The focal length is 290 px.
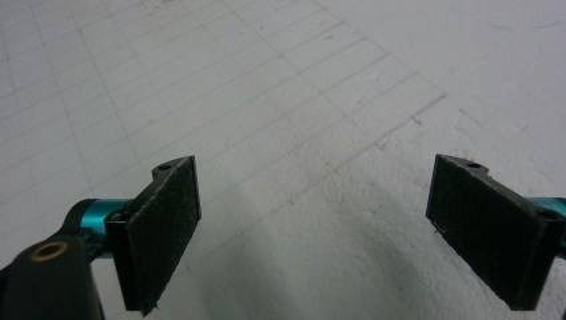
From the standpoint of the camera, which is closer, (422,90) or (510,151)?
(510,151)

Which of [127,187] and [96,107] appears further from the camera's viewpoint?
[96,107]

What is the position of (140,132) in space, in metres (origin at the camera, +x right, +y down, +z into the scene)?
(-0.072, -0.014, 0.148)

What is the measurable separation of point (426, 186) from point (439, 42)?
0.308 feet

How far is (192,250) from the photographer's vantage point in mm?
114

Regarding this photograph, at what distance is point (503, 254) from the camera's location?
0.223 ft

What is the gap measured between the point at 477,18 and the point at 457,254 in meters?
0.148

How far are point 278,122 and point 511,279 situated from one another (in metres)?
0.105

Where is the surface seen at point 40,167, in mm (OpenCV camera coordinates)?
(-120, 4, 142)

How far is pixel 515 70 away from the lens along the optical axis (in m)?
0.147

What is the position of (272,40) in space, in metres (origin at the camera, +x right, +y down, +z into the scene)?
(-0.006, -0.073, 0.177)

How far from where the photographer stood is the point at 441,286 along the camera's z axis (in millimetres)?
99

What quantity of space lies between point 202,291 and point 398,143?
0.334ft

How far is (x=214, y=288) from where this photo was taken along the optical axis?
0.106 meters

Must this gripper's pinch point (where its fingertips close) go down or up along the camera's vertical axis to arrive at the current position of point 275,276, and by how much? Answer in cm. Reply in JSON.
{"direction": "down", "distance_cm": 3.6}

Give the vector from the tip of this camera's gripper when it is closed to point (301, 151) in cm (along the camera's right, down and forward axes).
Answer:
(0.0, -1.0, 2.1)

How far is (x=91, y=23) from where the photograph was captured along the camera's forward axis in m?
0.206

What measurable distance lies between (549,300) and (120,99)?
0.675 feet

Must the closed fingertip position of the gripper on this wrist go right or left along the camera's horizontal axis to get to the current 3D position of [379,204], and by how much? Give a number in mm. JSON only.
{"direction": "right", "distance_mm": 30}

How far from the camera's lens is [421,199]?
0.116m

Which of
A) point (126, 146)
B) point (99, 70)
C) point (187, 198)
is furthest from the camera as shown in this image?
point (99, 70)

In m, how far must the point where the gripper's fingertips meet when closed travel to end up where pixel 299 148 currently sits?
0.025

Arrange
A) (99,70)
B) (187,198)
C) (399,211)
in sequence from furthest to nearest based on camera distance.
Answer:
(99,70) → (399,211) → (187,198)

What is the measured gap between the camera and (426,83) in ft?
0.484

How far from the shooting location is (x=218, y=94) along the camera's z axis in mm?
157

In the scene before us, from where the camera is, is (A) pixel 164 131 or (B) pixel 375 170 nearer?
(B) pixel 375 170

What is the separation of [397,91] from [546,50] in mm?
84
